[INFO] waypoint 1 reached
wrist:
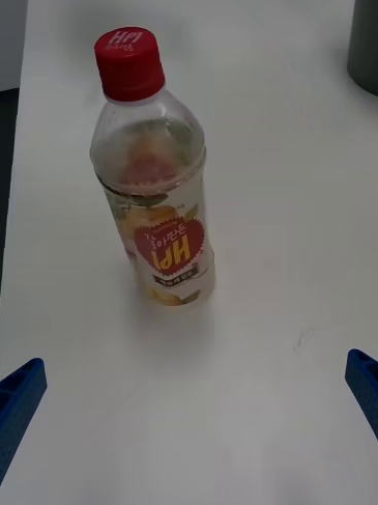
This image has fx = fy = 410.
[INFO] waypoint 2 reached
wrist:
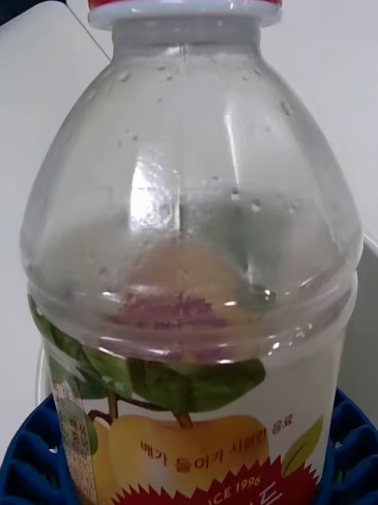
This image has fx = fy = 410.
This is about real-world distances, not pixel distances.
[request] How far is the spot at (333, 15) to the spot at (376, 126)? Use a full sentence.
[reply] distance from the spot at (333, 15) to the spot at (376, 126) is roughly 17.5 centimeters
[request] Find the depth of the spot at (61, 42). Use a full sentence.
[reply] The spot at (61, 42) lies at roughly 58.4 centimeters from the camera.
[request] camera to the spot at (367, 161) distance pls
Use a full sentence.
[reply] The range from the camera to the spot at (367, 161) is 46.0 centimeters.
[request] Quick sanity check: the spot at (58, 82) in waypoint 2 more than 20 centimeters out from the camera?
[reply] Yep
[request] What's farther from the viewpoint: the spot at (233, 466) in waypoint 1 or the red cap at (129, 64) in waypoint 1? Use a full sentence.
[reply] Looking at the spot at (233, 466) in waypoint 1 and the red cap at (129, 64) in waypoint 1, the one further back is the spot at (233, 466) in waypoint 1.
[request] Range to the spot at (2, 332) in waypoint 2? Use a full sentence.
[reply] As far as I can tell, the spot at (2, 332) in waypoint 2 is 46.6 centimeters from the camera.
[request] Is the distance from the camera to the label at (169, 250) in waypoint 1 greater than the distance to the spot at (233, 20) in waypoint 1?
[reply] Nope
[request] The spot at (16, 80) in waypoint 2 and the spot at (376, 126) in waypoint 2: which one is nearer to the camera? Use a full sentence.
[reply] Comparing the spot at (16, 80) in waypoint 2 and the spot at (376, 126) in waypoint 2, the smaller distance from the camera belongs to the spot at (376, 126) in waypoint 2.
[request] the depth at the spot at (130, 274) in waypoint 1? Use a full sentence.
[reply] The spot at (130, 274) in waypoint 1 has a depth from the camera of 35.5 centimeters.
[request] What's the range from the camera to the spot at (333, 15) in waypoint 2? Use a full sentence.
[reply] The estimated depth of the spot at (333, 15) in waypoint 2 from the camera is 52.5 centimeters.
